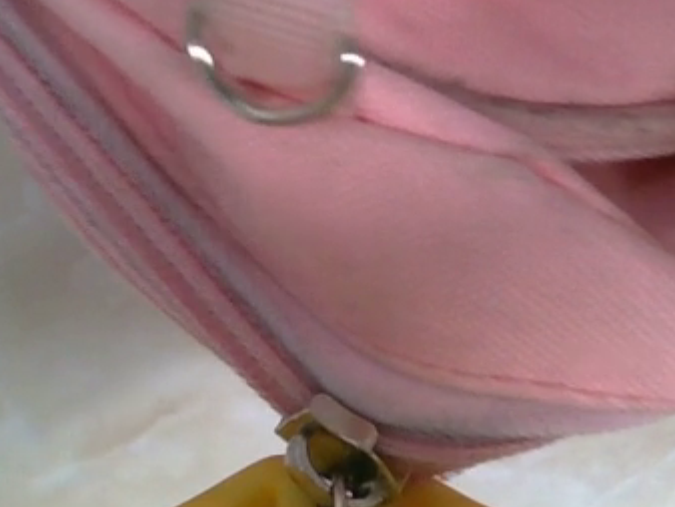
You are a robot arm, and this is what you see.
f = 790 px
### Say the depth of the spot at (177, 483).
15.1 centimetres.

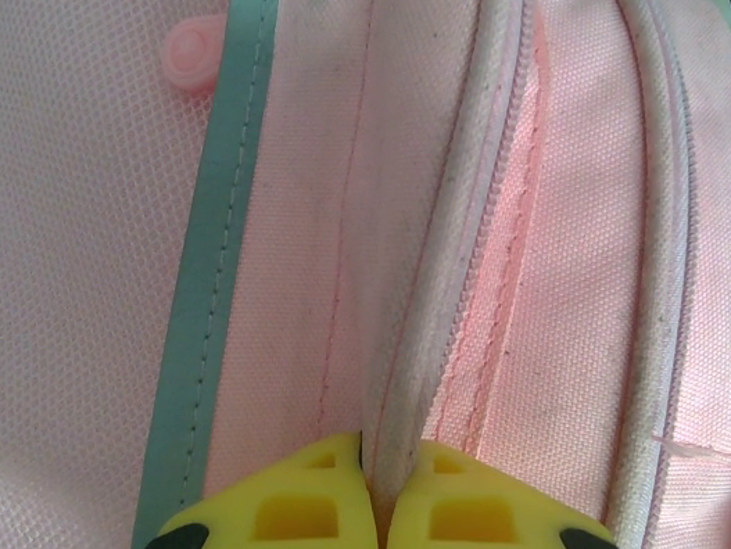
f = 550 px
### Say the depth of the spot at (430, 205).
8.6 centimetres.

